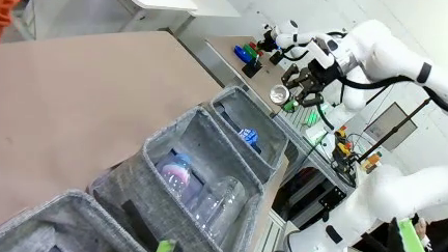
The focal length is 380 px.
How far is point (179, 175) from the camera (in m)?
0.683
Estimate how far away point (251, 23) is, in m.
3.487
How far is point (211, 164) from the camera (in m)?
0.750
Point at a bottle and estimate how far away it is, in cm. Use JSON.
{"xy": [175, 171], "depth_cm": 68.1}
